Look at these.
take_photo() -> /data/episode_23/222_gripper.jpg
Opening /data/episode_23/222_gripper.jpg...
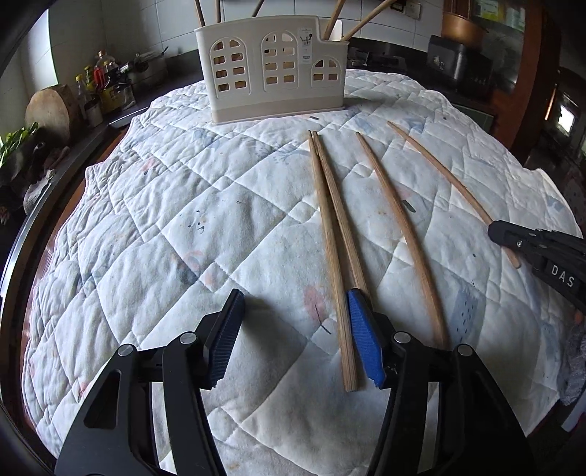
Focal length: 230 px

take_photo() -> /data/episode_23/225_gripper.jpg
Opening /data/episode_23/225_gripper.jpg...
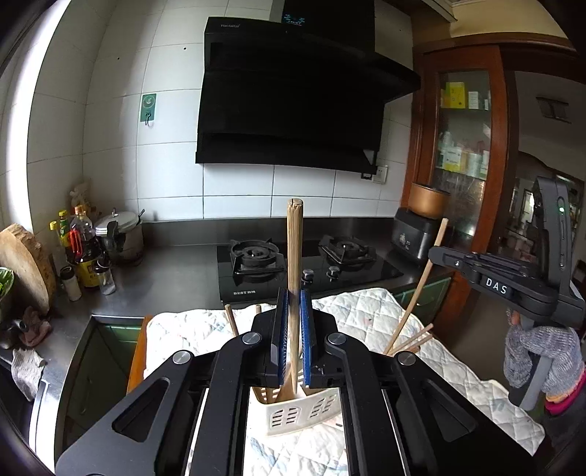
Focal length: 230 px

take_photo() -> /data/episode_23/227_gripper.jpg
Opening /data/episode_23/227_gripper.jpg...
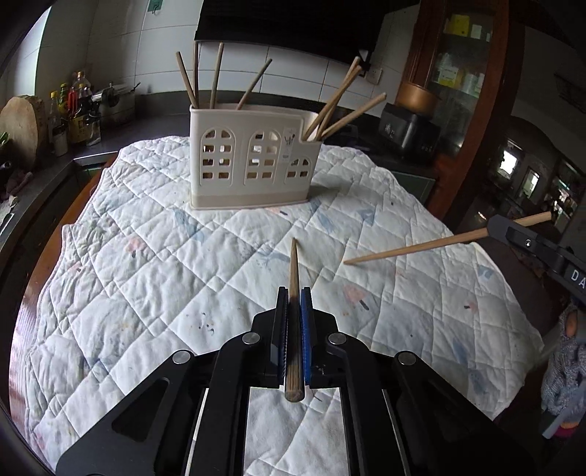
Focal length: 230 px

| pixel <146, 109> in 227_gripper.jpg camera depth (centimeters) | 79.1 |
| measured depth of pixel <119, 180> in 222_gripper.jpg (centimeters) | 21.3 |
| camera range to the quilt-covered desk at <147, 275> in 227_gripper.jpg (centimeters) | 20.4 |
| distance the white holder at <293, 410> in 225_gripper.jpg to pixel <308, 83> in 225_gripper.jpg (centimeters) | 108.6 |
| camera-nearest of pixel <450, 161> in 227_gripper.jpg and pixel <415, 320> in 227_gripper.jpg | pixel <415, 320> in 227_gripper.jpg |
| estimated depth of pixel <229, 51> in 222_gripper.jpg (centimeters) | 19.2 |
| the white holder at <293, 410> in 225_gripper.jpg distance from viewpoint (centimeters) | 24.4 |
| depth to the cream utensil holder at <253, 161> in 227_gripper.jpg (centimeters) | 29.6 |
